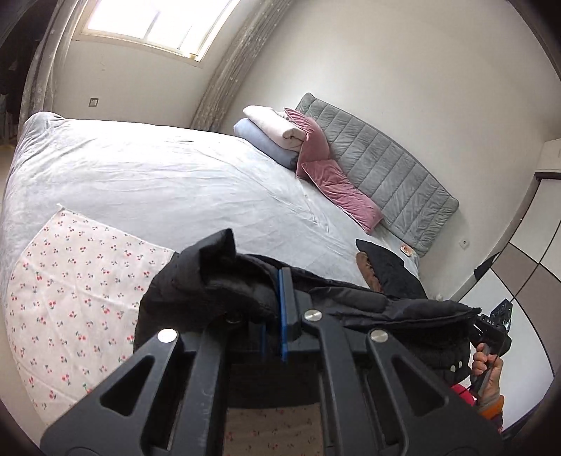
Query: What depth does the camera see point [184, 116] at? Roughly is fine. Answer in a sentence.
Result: I'd say 2.1 m.
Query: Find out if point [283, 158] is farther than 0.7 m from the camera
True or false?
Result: True.
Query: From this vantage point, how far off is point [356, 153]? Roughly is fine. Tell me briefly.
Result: About 1.7 m.
